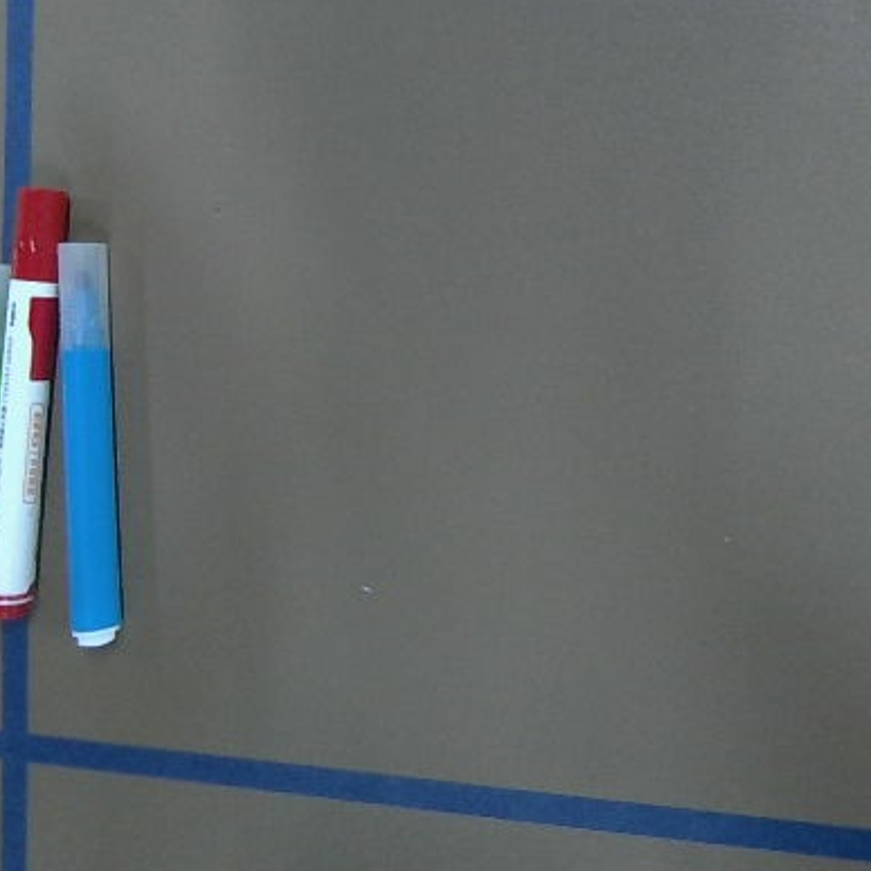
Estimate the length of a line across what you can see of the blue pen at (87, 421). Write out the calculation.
Real size ≈ 13.2 cm
Endpoints: (80, 243), (97, 643)
Apparent size = √((97 − 80)² + (643 − 243)²) = 400 px
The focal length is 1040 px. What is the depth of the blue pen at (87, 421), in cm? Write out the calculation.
Distance from the camera = focal length × real size ÷ apparent size = 1040 × 13.2 ÷ 400 = 34.3 cm
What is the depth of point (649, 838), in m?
0.320
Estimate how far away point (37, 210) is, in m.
0.342
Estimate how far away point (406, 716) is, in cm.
33.4
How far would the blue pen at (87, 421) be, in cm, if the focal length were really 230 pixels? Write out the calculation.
Distance from the camera = focal length × real size ÷ apparent size = 230 × 13.2 ÷ 400 = 7.6 cm
